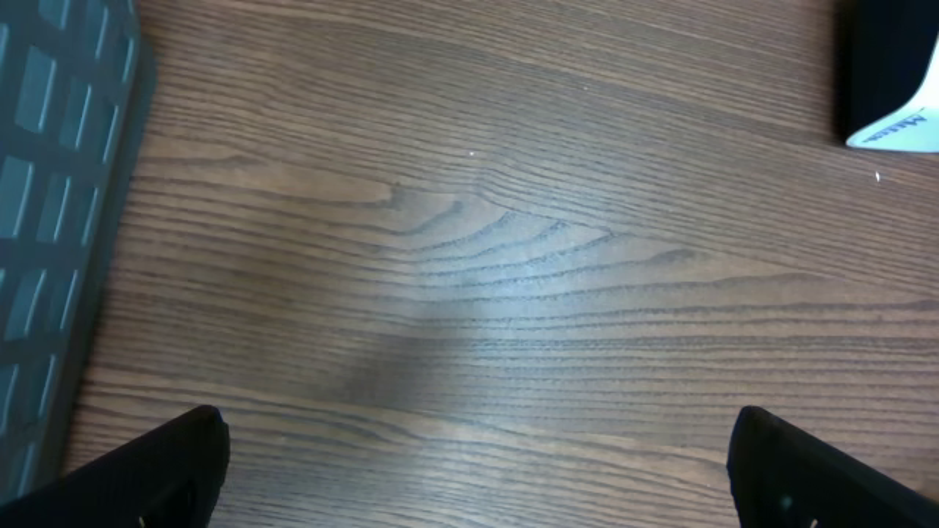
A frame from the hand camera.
The white barcode scanner at (895, 60) sits 33.7 centimetres from the gripper's fingertips.
